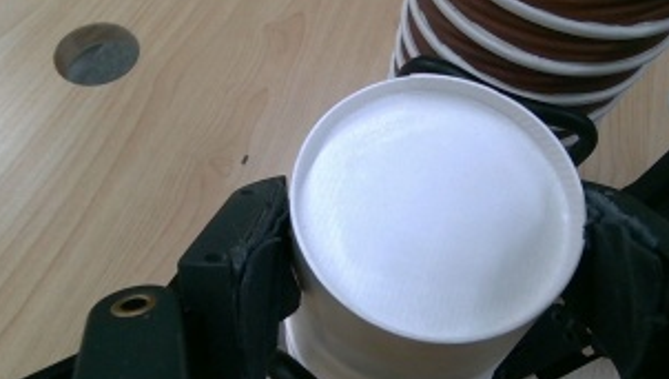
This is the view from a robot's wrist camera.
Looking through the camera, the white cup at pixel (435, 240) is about 9 cm away.
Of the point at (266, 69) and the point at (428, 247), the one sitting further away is the point at (266, 69).
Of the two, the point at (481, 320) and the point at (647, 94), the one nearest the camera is the point at (481, 320).
